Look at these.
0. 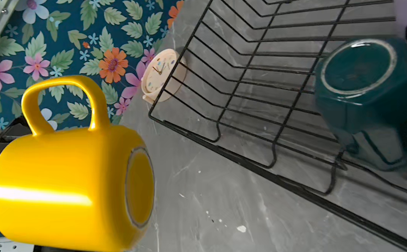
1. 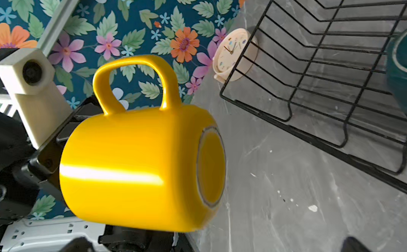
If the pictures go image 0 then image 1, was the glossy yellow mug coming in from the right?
no
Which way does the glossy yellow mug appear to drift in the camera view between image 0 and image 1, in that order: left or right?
right
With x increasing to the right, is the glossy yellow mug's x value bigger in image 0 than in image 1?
no
